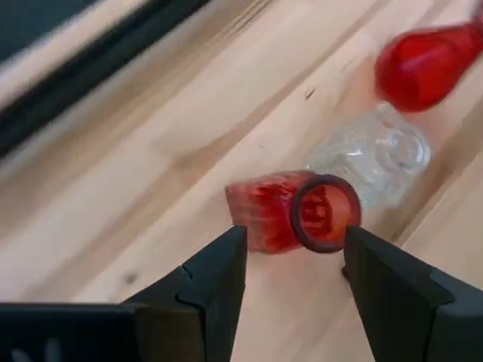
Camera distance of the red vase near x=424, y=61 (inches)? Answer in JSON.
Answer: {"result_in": 9.7}
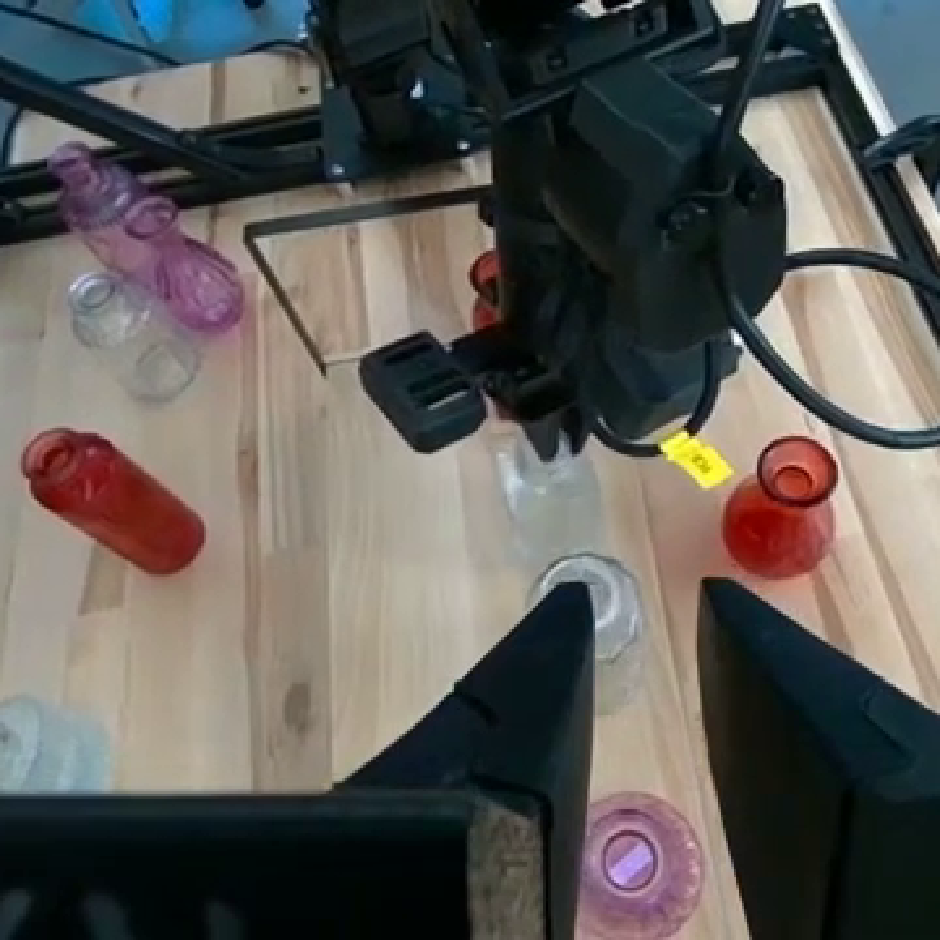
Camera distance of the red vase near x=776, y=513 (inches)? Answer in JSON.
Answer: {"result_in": 18.6}
